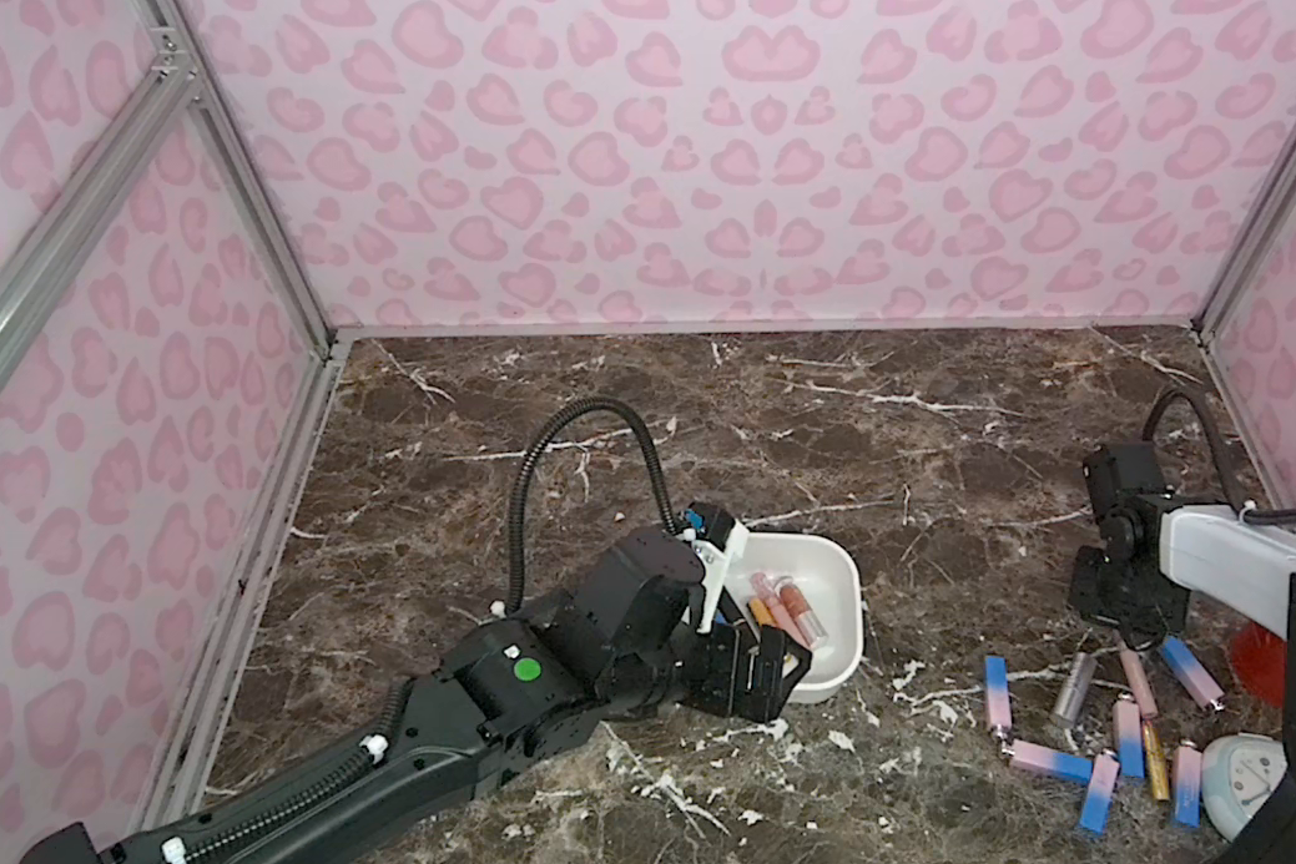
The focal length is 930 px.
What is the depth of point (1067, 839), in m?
0.833
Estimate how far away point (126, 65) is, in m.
0.897
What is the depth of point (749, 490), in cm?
107.7
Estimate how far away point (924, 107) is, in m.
1.041
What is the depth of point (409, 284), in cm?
122.6
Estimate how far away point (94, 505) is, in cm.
85.4
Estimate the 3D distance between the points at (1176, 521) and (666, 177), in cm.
68.2
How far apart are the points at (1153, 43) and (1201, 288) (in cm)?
40.4
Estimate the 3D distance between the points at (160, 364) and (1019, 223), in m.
0.982
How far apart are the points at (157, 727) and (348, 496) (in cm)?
29.4
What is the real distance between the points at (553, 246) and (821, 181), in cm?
34.3
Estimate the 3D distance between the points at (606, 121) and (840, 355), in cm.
41.2
